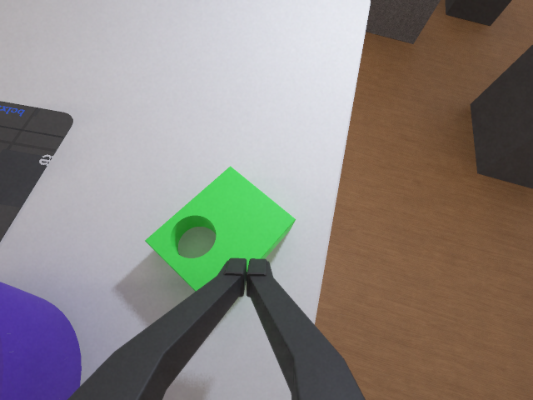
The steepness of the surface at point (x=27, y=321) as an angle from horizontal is 84°.
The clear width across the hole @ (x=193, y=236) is 0.027 m.
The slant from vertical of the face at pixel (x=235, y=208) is 90°.
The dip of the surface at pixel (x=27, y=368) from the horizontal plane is 85°.
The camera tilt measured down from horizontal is 64°.
